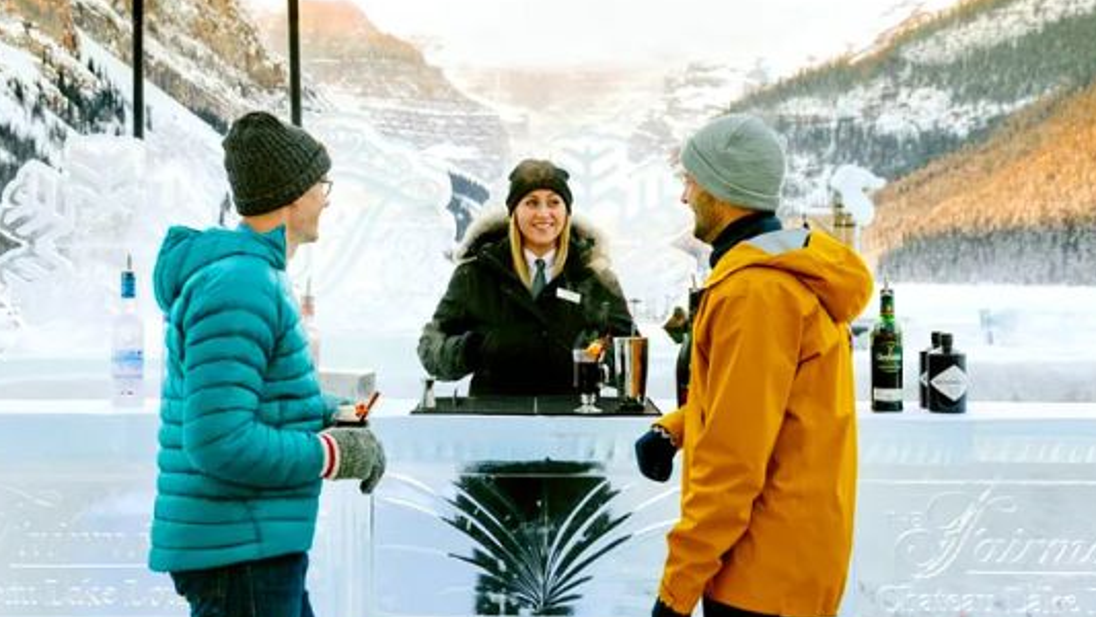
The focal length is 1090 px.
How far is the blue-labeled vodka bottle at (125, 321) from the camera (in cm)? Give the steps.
Opposite edges: (127, 255), (127, 405)
True size ≈ 30.4 cm
Apparent size = 405 − 255 = 150 px
Depth = focal length × true size ÷ apparent size = 1090 × 30.4 ÷ 150 = 220.9 cm
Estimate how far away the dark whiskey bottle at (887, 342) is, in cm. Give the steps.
Opposite edges: (884, 286), (887, 412)
True size ≈ 24.7 cm
Apparent size = √((887 − 884)² + (412 − 286)²) = 126 px
Depth = focal length × true size ÷ apparent size = 1090 × 24.7 ÷ 126 = 213.7 cm
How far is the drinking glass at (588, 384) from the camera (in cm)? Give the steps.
Opposite edges: (587, 347), (587, 413)
True size ≈ 13.0 cm
Apparent size = 413 − 347 = 66 px
Depth = focal length × true size ÷ apparent size = 1090 × 13.0 ÷ 66 = 214.7 cm
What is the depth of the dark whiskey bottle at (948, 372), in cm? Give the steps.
Opposite edges: (946, 332), (945, 413)
True size ≈ 16.1 cm
Apparent size = √((946 − 945)² + (413 − 332)²) = 81 px
Depth = focal length × true size ÷ apparent size = 1090 × 16.1 ÷ 81 = 216.7 cm
